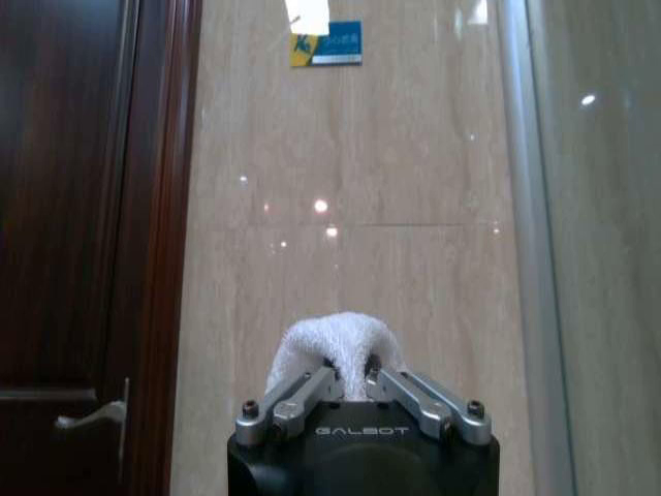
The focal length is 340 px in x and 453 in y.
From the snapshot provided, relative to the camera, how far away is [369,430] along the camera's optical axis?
0.124m

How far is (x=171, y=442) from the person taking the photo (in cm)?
46.5

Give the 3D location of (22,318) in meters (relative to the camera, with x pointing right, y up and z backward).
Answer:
(-0.579, -0.095, -0.613)

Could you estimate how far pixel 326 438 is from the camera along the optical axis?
11.9 centimetres

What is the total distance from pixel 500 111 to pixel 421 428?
20.22 inches

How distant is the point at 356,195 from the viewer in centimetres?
51.8

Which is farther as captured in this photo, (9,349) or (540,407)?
(9,349)

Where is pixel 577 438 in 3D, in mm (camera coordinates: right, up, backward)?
(299, -174, -408)

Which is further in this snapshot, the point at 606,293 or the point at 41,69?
the point at 41,69

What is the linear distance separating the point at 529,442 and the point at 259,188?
0.471 meters

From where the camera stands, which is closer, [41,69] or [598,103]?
[598,103]

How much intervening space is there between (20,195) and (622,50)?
1.074 m

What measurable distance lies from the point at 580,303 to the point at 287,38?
0.535 m

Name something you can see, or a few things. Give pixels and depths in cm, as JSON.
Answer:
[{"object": "white towel", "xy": [333, 342], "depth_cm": 18.5}]

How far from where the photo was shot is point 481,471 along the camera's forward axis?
107 mm

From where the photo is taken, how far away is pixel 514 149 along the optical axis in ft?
1.655

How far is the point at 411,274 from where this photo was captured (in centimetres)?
49.2

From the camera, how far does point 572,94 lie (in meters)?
0.482
